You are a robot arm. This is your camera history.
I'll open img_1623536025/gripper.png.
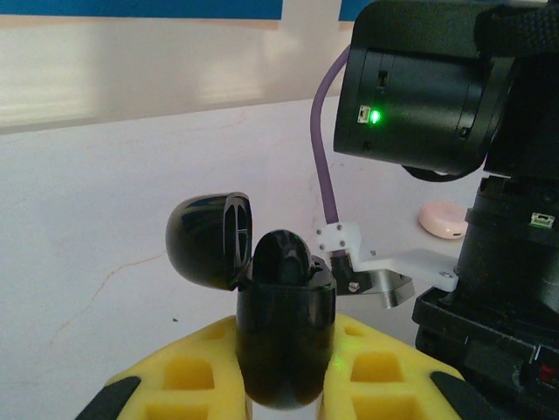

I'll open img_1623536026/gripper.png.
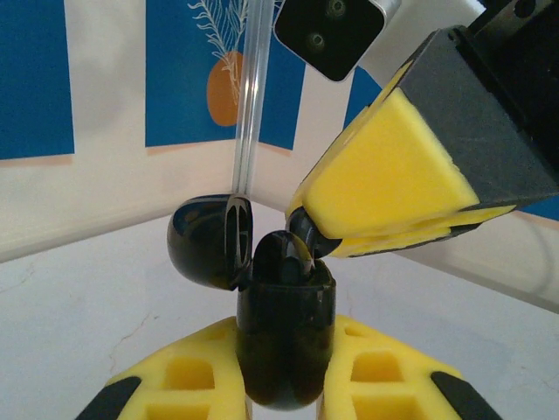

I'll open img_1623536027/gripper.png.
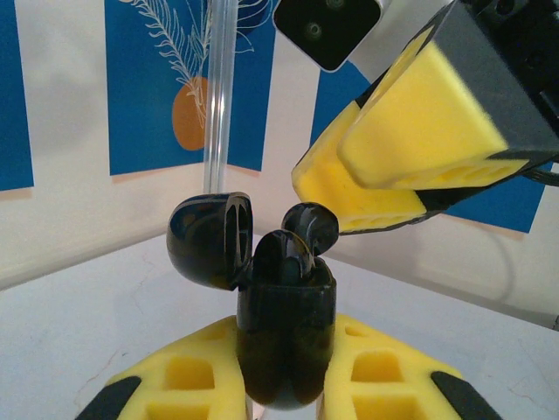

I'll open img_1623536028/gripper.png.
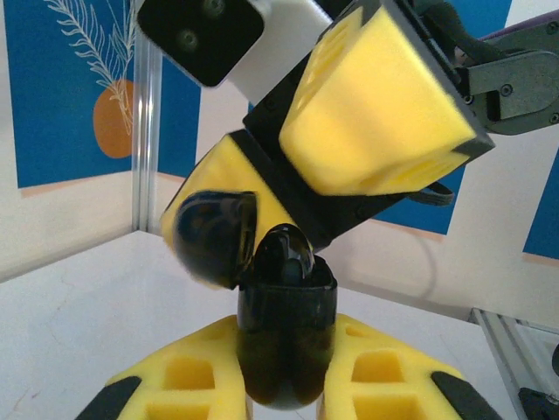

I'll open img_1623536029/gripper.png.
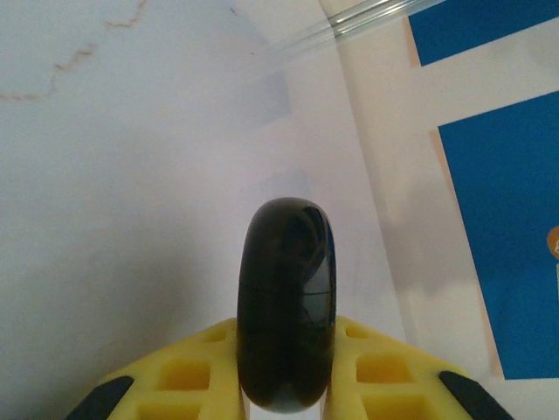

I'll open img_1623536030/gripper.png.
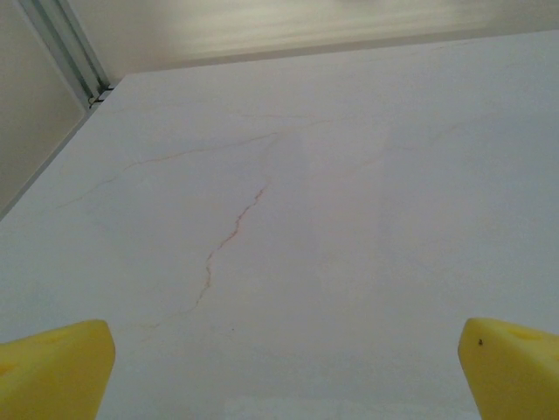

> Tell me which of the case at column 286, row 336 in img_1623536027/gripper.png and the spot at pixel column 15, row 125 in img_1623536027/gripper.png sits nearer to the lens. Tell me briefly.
The case at column 286, row 336 in img_1623536027/gripper.png is nearer.
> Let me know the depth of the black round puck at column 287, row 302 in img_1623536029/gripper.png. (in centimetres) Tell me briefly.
Close to 6.2 cm.
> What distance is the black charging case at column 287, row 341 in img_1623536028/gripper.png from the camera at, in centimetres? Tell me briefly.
It's roughly 6.3 cm from the lens.
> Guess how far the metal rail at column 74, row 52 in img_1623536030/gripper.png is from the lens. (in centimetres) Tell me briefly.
That's 42.6 cm.
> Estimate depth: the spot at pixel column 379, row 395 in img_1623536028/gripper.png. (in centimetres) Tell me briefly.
I'd estimate 5.6 cm.
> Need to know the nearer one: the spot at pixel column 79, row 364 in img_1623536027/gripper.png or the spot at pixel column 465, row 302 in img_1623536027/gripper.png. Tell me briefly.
That would be the spot at pixel column 79, row 364 in img_1623536027/gripper.png.
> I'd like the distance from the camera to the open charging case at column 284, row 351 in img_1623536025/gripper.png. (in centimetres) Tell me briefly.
Maybe 6.4 cm.
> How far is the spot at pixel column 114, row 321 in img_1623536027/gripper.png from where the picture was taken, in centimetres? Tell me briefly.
Roughly 42.8 cm.
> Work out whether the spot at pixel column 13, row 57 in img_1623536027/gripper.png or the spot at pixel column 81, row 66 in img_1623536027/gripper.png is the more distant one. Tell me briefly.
The more distant is the spot at pixel column 81, row 66 in img_1623536027/gripper.png.
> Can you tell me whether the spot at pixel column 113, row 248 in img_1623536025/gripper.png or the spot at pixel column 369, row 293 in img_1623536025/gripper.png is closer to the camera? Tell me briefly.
The spot at pixel column 369, row 293 in img_1623536025/gripper.png is closer.
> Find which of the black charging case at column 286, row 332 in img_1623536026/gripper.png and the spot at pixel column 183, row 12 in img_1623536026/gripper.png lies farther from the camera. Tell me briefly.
The spot at pixel column 183, row 12 in img_1623536026/gripper.png, it's more distant.
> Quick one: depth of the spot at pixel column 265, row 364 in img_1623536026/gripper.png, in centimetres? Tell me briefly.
6.5 cm from the camera.
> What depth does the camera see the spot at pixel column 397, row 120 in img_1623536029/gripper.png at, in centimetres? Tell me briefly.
Around 60.5 cm.
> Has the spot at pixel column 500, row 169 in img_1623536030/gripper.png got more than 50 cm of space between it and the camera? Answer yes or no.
no
